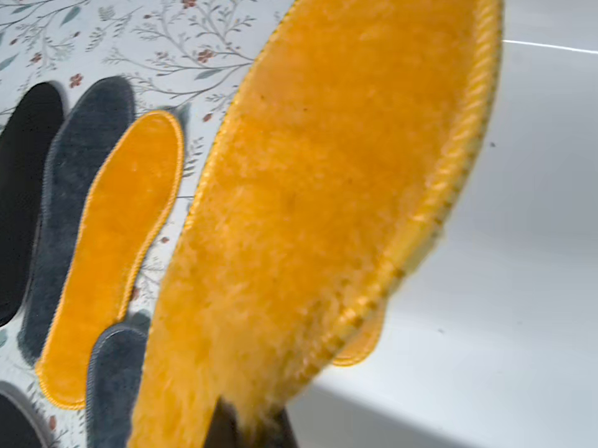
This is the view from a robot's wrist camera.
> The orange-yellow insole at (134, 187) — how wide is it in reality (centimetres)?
5.8
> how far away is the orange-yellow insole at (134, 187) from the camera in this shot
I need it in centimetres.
37.0
